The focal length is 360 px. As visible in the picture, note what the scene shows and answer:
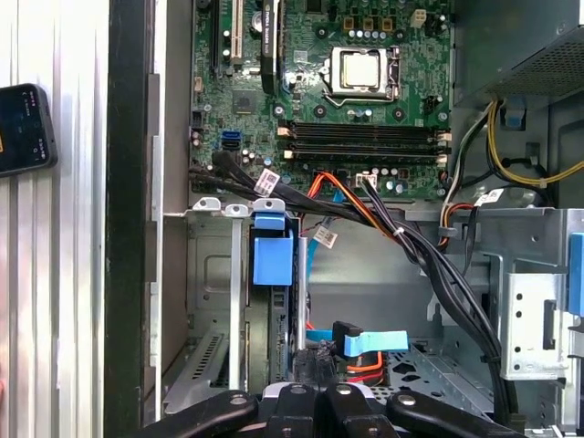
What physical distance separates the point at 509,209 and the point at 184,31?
0.980 feet

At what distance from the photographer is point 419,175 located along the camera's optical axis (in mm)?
347

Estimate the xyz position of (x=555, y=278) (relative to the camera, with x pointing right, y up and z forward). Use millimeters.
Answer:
(149, -31, 202)

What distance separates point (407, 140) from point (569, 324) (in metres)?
0.197

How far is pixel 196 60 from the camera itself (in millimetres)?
334

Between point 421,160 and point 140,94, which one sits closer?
point 140,94

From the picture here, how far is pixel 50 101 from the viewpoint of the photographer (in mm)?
345

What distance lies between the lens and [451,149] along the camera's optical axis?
0.328m

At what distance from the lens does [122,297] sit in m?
0.180

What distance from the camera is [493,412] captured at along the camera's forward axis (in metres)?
0.232

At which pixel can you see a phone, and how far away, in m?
[23,127], 0.332 m

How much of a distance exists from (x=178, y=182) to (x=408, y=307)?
0.827 ft

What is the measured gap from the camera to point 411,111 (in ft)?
1.130

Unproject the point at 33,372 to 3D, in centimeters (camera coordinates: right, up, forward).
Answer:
(-25.5, -14.7, 35.2)

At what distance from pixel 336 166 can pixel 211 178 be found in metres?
0.118

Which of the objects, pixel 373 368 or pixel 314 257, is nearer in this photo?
pixel 373 368

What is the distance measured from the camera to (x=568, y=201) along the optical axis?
0.333 metres

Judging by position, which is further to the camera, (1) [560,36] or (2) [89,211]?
(2) [89,211]
